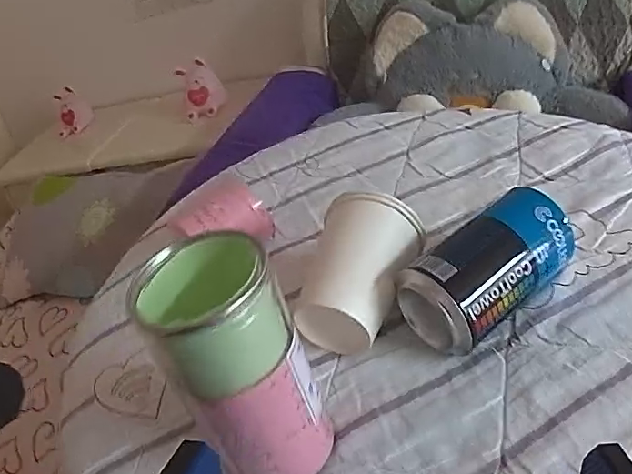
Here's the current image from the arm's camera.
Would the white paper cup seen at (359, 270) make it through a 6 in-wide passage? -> yes
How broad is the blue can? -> 2.4 in
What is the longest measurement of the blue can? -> 4.9 in
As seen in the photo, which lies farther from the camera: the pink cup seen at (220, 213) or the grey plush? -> the grey plush
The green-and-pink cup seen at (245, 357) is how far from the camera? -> 9.0 in
